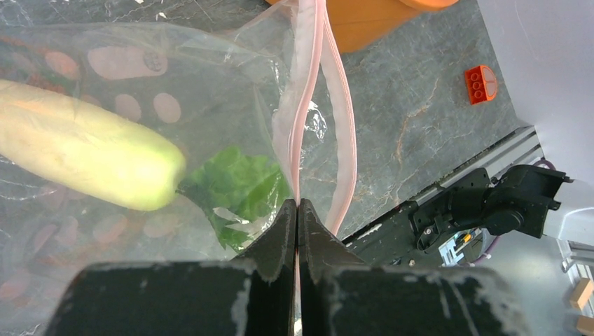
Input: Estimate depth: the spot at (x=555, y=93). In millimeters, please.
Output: 576
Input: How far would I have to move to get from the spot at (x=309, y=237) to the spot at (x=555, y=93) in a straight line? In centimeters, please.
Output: 70.3
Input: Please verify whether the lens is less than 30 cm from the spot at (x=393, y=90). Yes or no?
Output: no
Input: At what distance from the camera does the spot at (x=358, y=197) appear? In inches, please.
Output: 16.6
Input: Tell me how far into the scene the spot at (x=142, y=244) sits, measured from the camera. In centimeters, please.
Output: 29.9
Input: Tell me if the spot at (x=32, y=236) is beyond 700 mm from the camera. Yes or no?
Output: no
